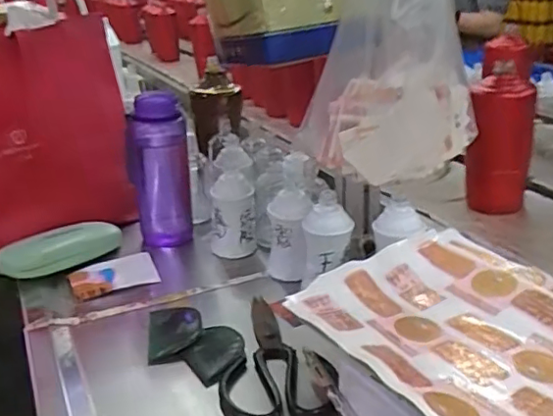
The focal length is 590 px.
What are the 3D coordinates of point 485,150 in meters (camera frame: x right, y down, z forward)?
(0.264, -0.072, 0.743)

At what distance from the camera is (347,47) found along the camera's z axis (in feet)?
1.834

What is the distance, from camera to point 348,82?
57.6cm

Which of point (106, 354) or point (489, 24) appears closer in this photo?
point (106, 354)

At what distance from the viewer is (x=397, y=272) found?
23.11 inches

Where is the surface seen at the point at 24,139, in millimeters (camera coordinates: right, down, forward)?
(-308, -83, 720)

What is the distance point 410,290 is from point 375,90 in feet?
0.652

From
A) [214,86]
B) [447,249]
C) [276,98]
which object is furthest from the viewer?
[276,98]

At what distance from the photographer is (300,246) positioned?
26.51 inches

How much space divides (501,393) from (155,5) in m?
1.504

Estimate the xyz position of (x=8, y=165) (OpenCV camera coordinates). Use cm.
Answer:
(-33.0, -5.2, 72.5)

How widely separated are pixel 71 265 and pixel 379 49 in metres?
0.437

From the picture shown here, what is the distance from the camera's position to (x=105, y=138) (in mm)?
834

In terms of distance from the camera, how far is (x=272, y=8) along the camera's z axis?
0.522 metres

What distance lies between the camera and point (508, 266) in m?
0.574

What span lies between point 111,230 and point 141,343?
0.221 metres

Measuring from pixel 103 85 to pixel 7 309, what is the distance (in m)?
1.195

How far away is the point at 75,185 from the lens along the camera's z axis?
774mm

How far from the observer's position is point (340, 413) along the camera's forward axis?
1.568 feet

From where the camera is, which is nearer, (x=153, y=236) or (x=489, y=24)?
(x=153, y=236)

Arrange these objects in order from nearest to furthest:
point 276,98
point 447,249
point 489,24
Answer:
point 447,249, point 276,98, point 489,24

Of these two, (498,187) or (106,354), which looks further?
(498,187)

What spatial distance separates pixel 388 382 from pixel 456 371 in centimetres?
5.8
